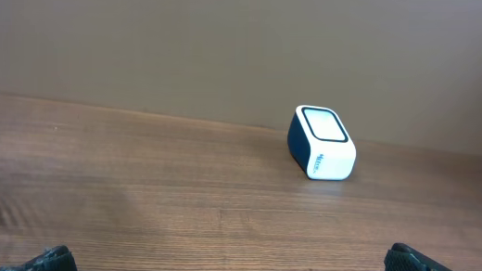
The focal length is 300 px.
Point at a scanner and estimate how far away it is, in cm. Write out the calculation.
Position in the image: (322, 142)
Endpoints: (287, 142), (353, 142)
Size in the image = 353 - 287 = 66 px
Physical size ≈ 11.4 cm
Distance from the camera = focal length × physical size / size in the image = 300 × 11.4 / 66 = 51.8 cm
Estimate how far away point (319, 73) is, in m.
0.62
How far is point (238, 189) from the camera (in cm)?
44.3
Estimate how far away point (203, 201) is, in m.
0.40
